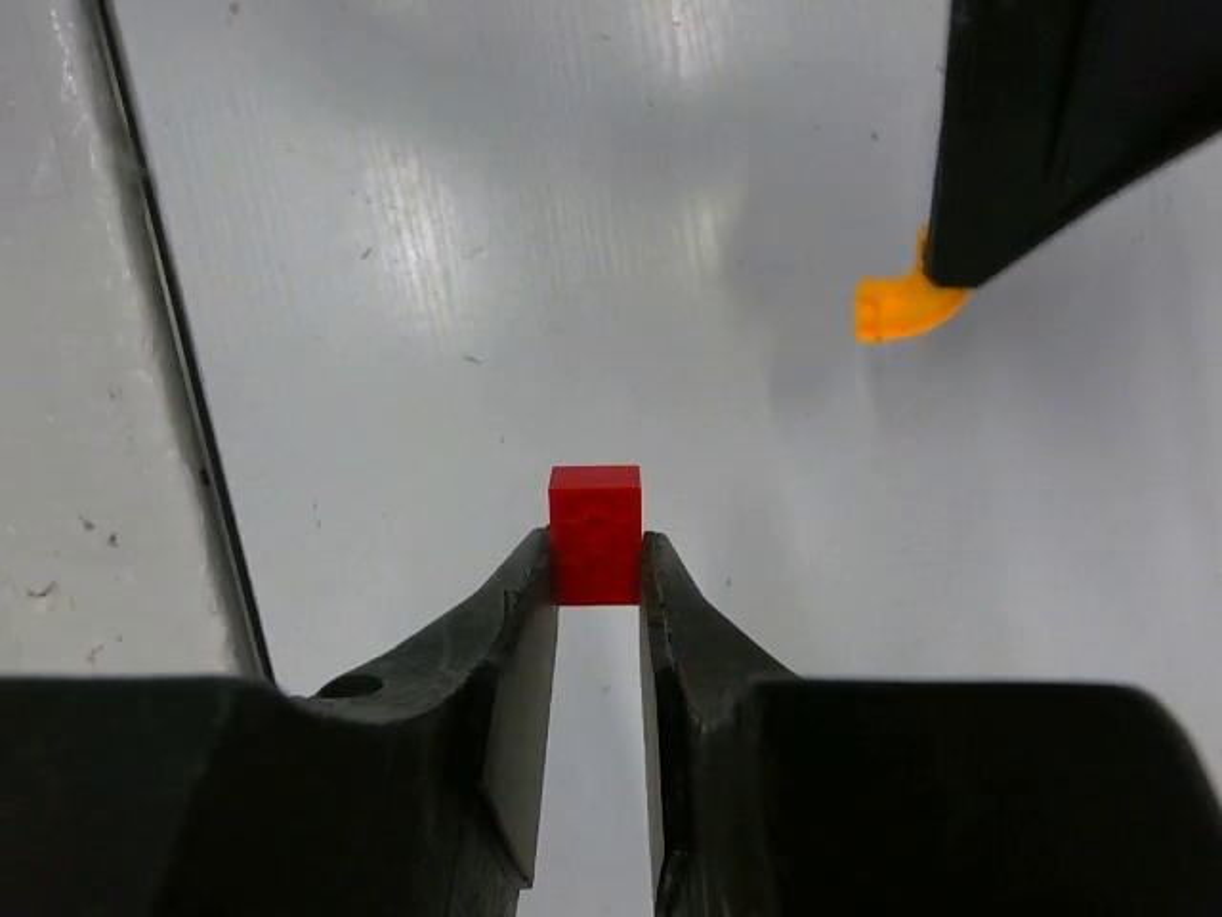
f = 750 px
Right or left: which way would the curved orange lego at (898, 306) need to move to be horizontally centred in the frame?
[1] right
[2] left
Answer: 2
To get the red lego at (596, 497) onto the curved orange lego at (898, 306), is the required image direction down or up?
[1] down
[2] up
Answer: 2
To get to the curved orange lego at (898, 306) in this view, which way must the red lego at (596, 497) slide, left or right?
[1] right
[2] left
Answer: 1
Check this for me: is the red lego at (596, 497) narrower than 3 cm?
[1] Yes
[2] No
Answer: 1
